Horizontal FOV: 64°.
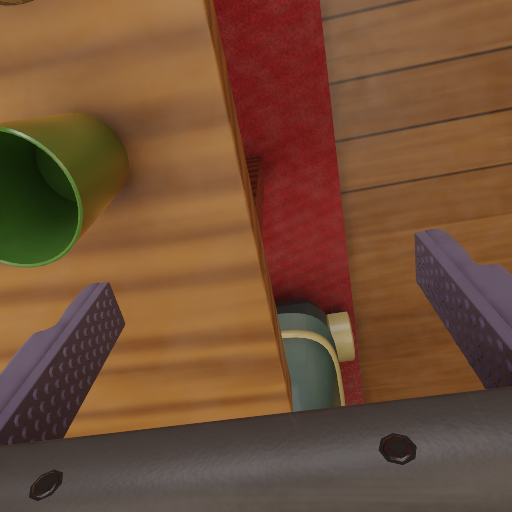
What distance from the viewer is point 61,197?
0.909 feet

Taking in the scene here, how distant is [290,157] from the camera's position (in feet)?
3.246

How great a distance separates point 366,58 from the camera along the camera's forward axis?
90.8 cm

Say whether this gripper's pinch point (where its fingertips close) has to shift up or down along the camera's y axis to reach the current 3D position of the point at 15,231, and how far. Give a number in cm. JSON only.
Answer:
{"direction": "up", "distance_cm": 2.3}

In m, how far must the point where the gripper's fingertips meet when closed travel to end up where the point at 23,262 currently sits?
0.134

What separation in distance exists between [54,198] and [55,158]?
97 millimetres

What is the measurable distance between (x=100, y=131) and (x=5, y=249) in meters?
0.086

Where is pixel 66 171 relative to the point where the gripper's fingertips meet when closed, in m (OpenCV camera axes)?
(-0.088, -0.048, 0.035)

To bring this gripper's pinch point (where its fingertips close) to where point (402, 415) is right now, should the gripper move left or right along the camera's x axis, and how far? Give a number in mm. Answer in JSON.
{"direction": "right", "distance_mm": 19}

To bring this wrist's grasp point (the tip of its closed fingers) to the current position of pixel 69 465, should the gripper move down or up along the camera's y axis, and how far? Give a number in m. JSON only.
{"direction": "down", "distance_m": 0.023}

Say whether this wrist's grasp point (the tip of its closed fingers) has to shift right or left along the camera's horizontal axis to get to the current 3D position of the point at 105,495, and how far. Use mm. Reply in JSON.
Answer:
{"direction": "left", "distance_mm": 22}

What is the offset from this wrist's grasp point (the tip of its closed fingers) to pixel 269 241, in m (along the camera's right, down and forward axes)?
(0.034, -0.047, 0.934)

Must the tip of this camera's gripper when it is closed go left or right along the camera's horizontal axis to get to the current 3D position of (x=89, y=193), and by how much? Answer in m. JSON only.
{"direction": "left", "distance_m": 0.084}

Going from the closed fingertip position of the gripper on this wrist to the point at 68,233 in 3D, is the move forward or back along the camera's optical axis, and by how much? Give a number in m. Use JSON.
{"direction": "forward", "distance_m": 0.086}

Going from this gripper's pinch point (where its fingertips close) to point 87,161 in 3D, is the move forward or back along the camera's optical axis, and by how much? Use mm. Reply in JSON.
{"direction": "forward", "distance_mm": 58}

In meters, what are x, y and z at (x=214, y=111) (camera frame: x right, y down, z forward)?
(-0.026, -0.091, 0.260)

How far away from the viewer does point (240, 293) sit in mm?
318

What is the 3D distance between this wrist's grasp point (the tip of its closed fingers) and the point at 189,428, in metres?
0.090

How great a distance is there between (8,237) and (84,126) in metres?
0.074

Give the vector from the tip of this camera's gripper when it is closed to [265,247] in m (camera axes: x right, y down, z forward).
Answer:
(0.024, -0.032, 0.942)
